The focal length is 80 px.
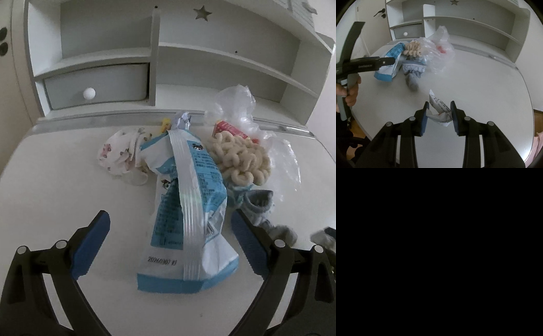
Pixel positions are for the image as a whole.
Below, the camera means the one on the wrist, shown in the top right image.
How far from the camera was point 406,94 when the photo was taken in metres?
0.166

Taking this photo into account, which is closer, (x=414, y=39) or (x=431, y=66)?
(x=431, y=66)

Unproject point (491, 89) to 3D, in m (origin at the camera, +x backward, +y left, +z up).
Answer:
(-0.174, -0.134, -0.011)

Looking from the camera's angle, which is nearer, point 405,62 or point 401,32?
point 405,62

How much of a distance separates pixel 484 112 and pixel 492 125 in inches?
3.42

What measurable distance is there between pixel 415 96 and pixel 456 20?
46.4 cm

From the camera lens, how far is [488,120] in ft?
0.418

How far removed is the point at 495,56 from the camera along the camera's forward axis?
0.939 ft

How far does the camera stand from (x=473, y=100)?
0.516 ft

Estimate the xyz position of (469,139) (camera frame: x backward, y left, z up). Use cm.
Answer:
(-4.8, -2.3, -4.2)

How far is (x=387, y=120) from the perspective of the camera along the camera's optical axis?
126 mm

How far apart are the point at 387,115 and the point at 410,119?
0.100m

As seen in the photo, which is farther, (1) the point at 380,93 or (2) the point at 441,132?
(1) the point at 380,93

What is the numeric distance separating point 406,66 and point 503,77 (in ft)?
0.964

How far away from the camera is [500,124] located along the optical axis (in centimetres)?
11.7

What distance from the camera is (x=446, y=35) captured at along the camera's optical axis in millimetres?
222

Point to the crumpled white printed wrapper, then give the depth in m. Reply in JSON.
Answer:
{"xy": [439, 111], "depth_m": 0.106}

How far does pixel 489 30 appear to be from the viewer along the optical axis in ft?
1.028
